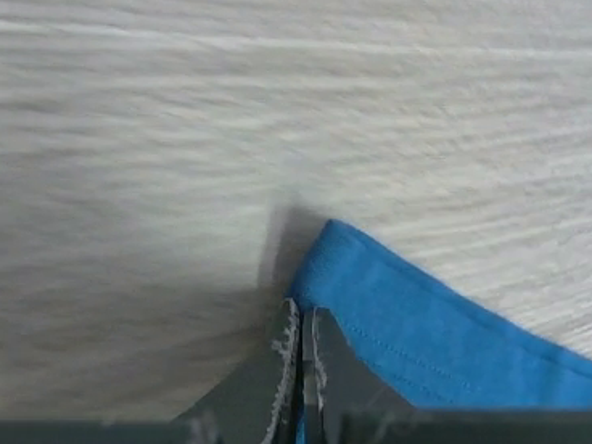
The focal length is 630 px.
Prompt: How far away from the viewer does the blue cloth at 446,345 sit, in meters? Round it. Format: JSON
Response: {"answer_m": 0.18}

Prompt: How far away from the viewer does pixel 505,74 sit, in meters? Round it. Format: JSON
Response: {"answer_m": 0.20}

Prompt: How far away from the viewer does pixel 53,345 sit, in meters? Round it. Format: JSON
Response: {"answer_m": 0.13}

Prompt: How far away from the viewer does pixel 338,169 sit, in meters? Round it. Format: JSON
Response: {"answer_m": 0.16}

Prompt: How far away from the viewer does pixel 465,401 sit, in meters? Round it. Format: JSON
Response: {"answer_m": 0.18}

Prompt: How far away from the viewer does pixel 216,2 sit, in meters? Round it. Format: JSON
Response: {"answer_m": 0.15}

